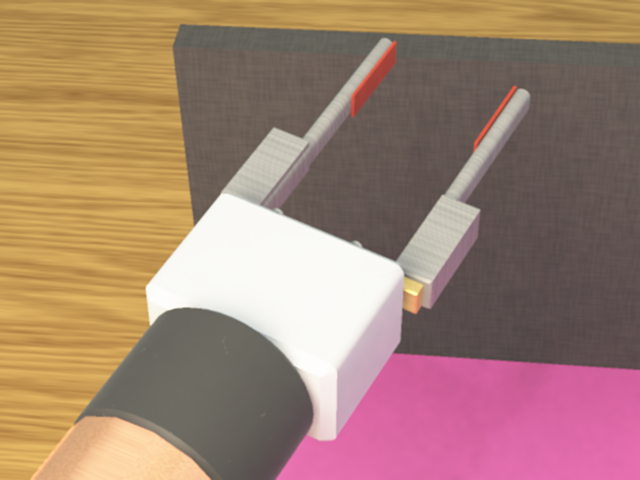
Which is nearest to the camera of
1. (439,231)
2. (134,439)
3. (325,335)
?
(134,439)

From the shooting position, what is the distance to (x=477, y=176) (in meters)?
0.70

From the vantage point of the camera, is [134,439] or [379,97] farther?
[379,97]

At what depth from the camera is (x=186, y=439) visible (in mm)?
577

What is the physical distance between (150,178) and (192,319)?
1.51m

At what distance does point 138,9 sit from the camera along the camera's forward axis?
7.843ft

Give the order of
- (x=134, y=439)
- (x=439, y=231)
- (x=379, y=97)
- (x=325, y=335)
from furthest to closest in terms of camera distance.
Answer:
(x=379, y=97) > (x=439, y=231) > (x=325, y=335) > (x=134, y=439)

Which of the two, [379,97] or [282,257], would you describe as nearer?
[282,257]

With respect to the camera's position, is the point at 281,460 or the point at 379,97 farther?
the point at 379,97

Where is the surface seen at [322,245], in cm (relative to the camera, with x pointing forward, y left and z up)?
(64.4, -0.1, -0.2)

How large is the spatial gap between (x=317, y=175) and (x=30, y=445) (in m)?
0.96

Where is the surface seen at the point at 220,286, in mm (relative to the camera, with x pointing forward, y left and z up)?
(631, 36, -17)

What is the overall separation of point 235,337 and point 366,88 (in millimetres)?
169

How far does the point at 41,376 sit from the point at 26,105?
0.50 m

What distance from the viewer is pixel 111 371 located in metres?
1.86

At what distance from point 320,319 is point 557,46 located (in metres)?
0.28

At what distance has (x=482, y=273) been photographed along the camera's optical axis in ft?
3.07

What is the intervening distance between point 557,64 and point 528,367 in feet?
0.67

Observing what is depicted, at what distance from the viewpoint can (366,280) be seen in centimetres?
63.3

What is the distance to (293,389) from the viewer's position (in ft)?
1.99

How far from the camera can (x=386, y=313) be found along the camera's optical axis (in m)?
0.64

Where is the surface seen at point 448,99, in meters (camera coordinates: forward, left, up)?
(0.862, -0.064, 0.070)

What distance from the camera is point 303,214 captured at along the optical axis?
925 mm
